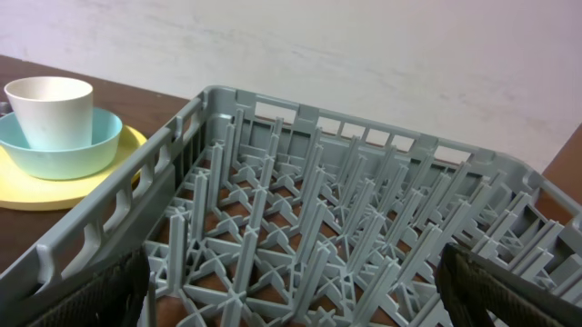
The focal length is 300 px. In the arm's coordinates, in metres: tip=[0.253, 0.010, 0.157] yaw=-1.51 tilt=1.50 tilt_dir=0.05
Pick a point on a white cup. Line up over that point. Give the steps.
White cup: at (51, 113)
Where the gripper would land: below the picture
Error right in the picture ≈ -0.237 m
Error up in the picture ≈ 0.220 m
Picture right, in the arm's axes = (cos(yaw), sin(yaw)) = (cos(-1.51), sin(-1.51)) = (0.061, -0.998)
Picture up, in the arm's axes = (-sin(yaw), cos(yaw)) = (0.998, 0.061)
Move = error right * picture right + error up * picture up = -0.237 * (0.061, -0.998) + 0.220 * (0.998, 0.061) = (0.205, 0.250) m
Goal = tip + move = (0.253, 0.010) + (0.205, 0.250) = (0.458, 0.260) m
Distance to move = sqrt(0.205^2 + 0.250^2) = 0.323 m
Lined up before the move (within 0.02 m)? 0.323 >= 0.02, so no
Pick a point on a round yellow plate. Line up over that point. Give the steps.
Round yellow plate: at (29, 193)
Where the gripper would land: below the picture
Error right in the picture ≈ -0.243 m
Error up in the picture ≈ 0.177 m
Picture right, in the arm's axes = (cos(yaw), sin(yaw)) = (cos(-1.51), sin(-1.51)) = (0.061, -0.998)
Picture up, in the arm's axes = (-sin(yaw), cos(yaw)) = (0.998, 0.061)
Move = error right * picture right + error up * picture up = -0.243 * (0.061, -0.998) + 0.177 * (0.998, 0.061) = (0.162, 0.253) m
Goal = tip + move = (0.253, 0.010) + (0.162, 0.253) = (0.415, 0.263) m
Distance to move = sqrt(0.162^2 + 0.253^2) = 0.300 m
Lined up before the move (within 0.02 m)? 0.300 >= 0.02, so no
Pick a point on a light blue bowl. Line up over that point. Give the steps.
Light blue bowl: at (53, 163)
Where the gripper would land: below the picture
Error right in the picture ≈ -0.227 m
Error up in the picture ≈ 0.195 m
Picture right, in the arm's axes = (cos(yaw), sin(yaw)) = (cos(-1.51), sin(-1.51)) = (0.061, -0.998)
Picture up, in the arm's axes = (-sin(yaw), cos(yaw)) = (0.998, 0.061)
Move = error right * picture right + error up * picture up = -0.227 * (0.061, -0.998) + 0.195 * (0.998, 0.061) = (0.181, 0.238) m
Goal = tip + move = (0.253, 0.010) + (0.181, 0.238) = (0.434, 0.248) m
Distance to move = sqrt(0.181^2 + 0.238^2) = 0.299 m
Lined up before the move (within 0.02 m)? 0.299 >= 0.02, so no
